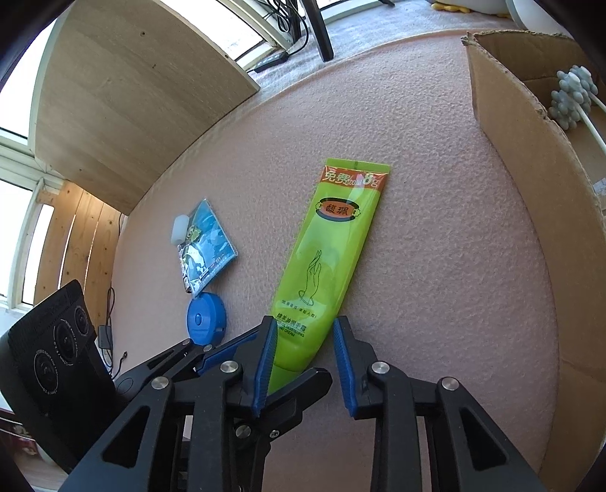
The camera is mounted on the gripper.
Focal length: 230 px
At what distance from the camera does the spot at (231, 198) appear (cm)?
Approximately 21.9 centimetres
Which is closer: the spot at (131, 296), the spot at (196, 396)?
The spot at (196, 396)
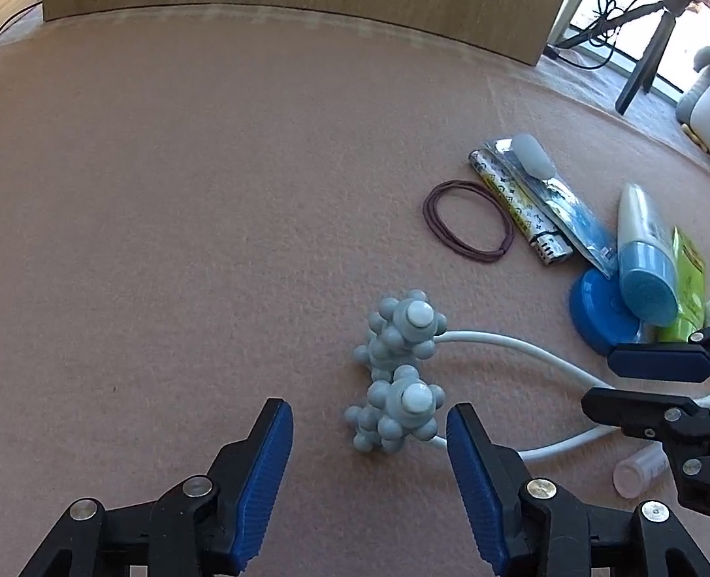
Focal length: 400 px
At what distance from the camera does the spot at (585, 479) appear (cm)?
Approximately 14.6 centimetres
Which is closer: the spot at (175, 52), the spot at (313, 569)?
The spot at (313, 569)
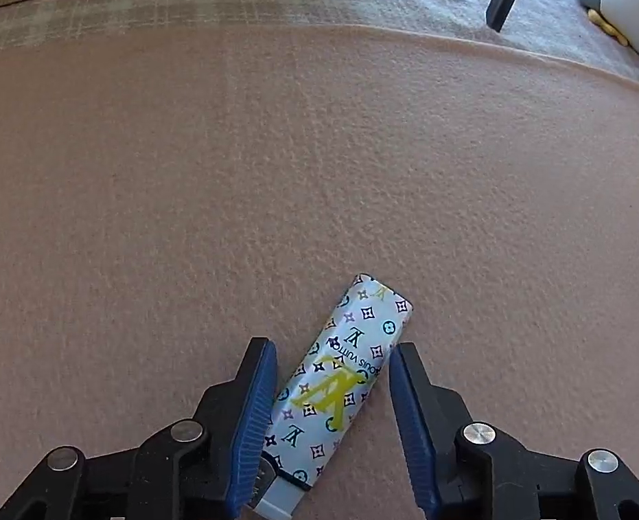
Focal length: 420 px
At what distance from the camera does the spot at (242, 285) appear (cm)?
Approximately 13.8 centimetres
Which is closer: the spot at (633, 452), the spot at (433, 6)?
The spot at (633, 452)
